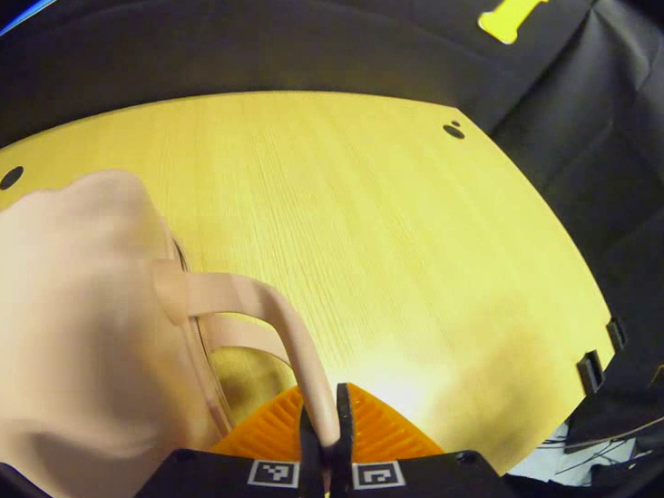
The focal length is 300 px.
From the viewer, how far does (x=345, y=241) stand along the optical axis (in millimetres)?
330

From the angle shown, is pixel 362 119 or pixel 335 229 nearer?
pixel 335 229

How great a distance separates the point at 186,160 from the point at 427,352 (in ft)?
1.292

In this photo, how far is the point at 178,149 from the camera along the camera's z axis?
34.5cm

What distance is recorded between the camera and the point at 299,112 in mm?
449

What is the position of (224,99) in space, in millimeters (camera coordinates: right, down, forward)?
(-186, -295, 422)

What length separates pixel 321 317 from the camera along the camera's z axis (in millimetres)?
273

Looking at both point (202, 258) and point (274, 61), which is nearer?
point (202, 258)

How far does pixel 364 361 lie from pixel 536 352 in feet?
0.870

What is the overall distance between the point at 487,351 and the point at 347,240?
0.745 ft

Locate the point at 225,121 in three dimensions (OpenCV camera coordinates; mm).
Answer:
(-166, -227, 397)

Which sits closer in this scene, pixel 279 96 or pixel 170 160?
pixel 170 160

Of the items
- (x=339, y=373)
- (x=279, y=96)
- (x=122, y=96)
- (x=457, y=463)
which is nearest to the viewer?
(x=457, y=463)

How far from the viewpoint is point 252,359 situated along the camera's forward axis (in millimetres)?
237

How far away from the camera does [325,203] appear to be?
354 mm

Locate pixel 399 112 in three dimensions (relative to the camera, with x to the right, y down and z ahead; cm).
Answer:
(13.7, -31.9, 53.4)

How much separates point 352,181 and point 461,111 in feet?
1.703

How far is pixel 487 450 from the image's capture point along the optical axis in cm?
22.3

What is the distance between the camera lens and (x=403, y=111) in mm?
544

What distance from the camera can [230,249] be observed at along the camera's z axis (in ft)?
0.949

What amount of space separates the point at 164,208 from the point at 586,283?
0.756 m

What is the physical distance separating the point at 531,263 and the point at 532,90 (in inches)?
25.24

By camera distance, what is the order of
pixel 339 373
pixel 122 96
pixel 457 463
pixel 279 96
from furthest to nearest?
pixel 279 96 → pixel 122 96 → pixel 339 373 → pixel 457 463
